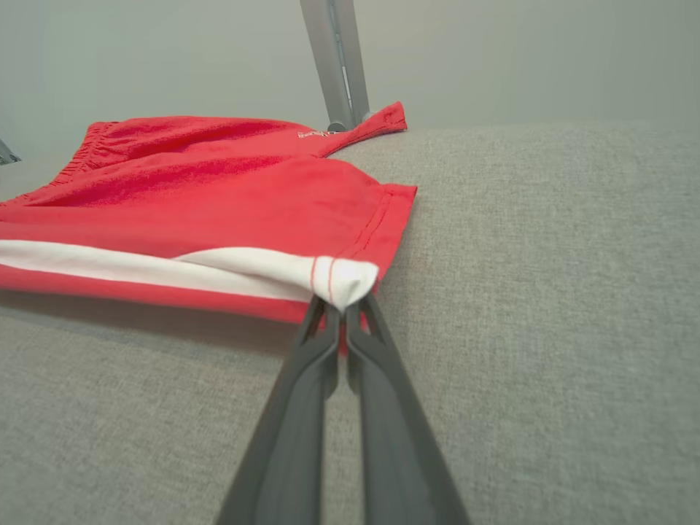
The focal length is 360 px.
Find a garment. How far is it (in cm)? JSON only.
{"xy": [191, 168], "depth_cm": 26.6}
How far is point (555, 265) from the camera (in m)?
0.164
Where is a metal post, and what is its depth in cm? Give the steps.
Position in the image: (335, 62)
Opposite edges: (316, 66), (361, 59)
Span in pixels = √((361 - 316)² + (66 - 59)²) = 46 px
Real span ≈ 7.2 cm
Distance = focal length × real span / span in pixels = 360 × 7.2 / 46 = 56.3 cm
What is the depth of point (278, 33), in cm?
54.3
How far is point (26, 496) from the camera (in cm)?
14.1
